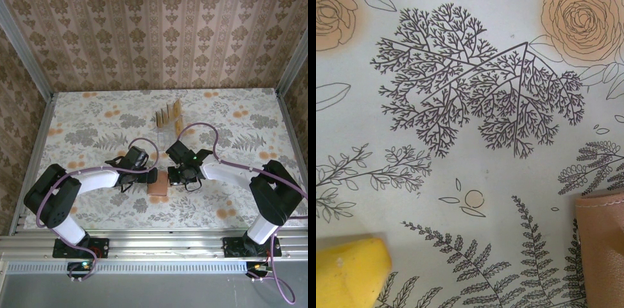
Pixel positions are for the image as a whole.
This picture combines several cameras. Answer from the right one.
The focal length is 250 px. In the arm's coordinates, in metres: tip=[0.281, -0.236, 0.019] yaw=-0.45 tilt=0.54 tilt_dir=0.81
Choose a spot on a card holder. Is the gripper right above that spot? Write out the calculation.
Card holder: at (609, 243)
Where the gripper would land: (503, 240)
Error right in the image: about 0.040 m
Error up in the image: about -0.001 m
Image right, in the arm's axes = (cos(yaw), sin(yaw)) = (cos(-0.45), sin(-0.45)) = (0.900, -0.435)
Image up, in the arm's axes = (-sin(yaw), cos(yaw)) = (0.435, 0.900)
Move = error right * image right + error up * image up = 0.040 * (0.900, -0.435) + (-0.001) * (0.435, 0.900) = (0.036, -0.018) m
Target = tip + move = (0.281, -0.236) + (0.036, -0.018) = (0.317, -0.254) m
Distance to move = sqrt(0.036^2 + (-0.018)^2) = 0.040 m
Lined up (within 0.02 m)? 0.040 >= 0.02, so no
